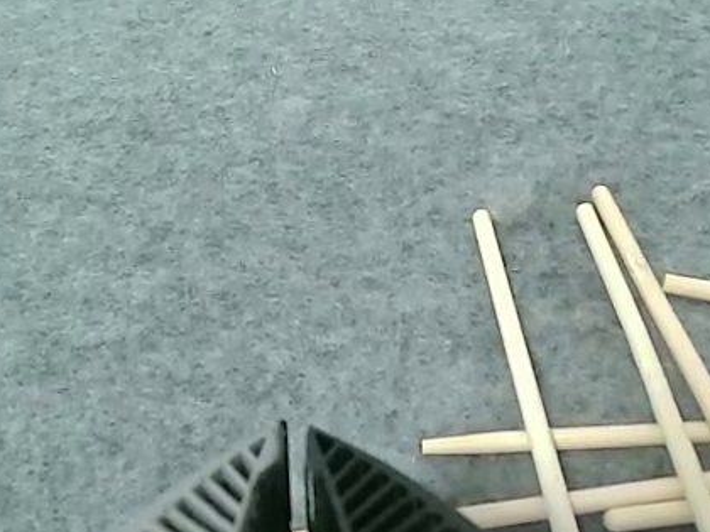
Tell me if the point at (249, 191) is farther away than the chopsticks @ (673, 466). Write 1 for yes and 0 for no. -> 1
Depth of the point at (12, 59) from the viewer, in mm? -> 292 millimeters.
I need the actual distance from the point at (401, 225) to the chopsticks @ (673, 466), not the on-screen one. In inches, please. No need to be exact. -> It comes to 4 inches.
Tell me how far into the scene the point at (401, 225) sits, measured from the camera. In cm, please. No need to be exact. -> About 23 centimeters from the camera.
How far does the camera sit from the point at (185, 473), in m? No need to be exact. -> The camera is 0.18 meters from the point at (185, 473).
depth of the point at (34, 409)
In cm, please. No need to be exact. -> Depth: 19 centimeters.
